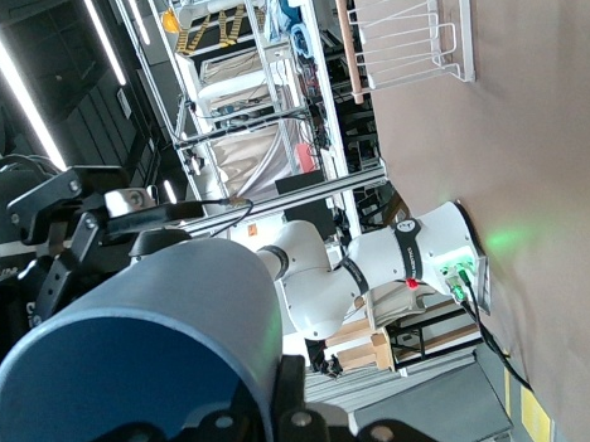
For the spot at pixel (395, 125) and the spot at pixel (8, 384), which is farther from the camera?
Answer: The spot at pixel (395, 125).
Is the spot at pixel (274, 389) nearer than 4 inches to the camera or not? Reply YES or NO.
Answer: NO.
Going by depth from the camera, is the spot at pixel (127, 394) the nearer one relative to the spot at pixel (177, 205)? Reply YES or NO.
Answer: YES.
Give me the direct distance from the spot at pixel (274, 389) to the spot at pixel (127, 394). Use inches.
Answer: 2.7 inches.
